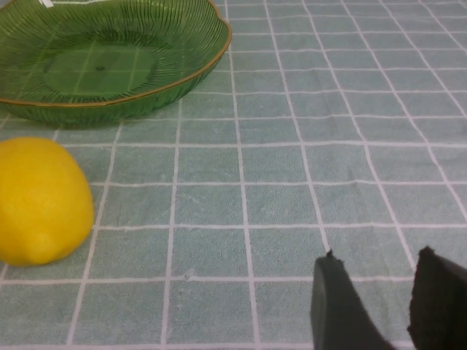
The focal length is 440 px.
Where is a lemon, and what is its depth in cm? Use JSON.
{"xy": [29, 192], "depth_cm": 23.6}
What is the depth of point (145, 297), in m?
0.247
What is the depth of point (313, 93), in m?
0.402
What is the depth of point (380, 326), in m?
0.234
